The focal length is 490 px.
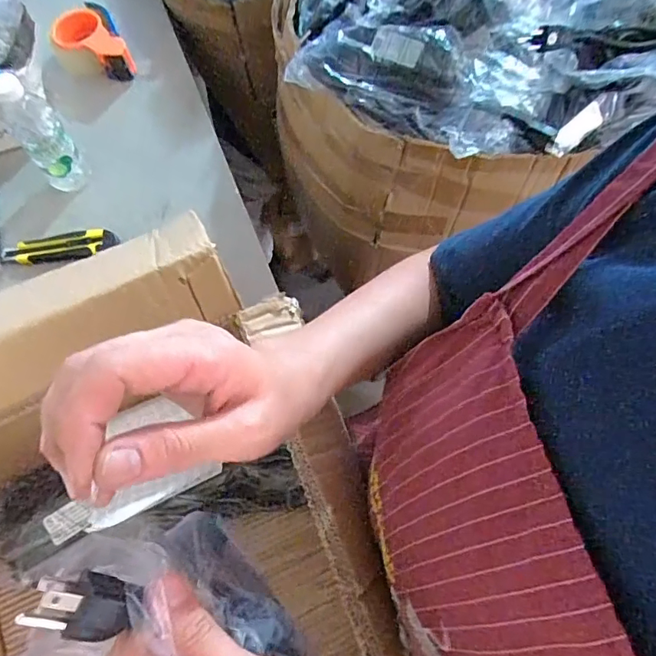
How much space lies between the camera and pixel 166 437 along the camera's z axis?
20.2 centimetres

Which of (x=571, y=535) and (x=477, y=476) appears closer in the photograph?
(x=571, y=535)

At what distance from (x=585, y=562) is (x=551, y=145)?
49.0cm

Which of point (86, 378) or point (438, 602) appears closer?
point (86, 378)

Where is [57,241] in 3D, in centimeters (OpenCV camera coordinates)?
(-36.2, -11.5, 63.6)

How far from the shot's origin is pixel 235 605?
1.584 feet

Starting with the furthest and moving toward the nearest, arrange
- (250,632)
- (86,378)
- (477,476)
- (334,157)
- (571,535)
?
(334,157)
(250,632)
(477,476)
(571,535)
(86,378)

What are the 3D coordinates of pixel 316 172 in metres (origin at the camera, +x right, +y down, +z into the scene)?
(-0.018, -0.220, 0.696)

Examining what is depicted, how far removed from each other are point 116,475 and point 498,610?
0.610ft

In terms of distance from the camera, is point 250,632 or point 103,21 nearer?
point 250,632

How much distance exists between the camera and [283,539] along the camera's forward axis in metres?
0.509

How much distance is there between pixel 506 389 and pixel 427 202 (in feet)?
1.424

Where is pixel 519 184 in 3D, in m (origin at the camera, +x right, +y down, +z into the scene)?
(0.227, -0.171, 0.598)

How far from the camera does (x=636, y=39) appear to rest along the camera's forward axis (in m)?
0.563

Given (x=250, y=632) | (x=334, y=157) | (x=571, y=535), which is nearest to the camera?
(x=571, y=535)

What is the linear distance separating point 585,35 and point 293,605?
26.07 inches

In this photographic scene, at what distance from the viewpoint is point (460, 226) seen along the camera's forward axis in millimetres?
662

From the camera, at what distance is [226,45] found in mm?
846

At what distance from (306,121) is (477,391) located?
1.675 feet

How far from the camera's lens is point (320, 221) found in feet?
2.498

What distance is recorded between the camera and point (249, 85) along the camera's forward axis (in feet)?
3.025

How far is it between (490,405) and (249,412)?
12.2 cm

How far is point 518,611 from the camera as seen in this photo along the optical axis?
0.226 metres
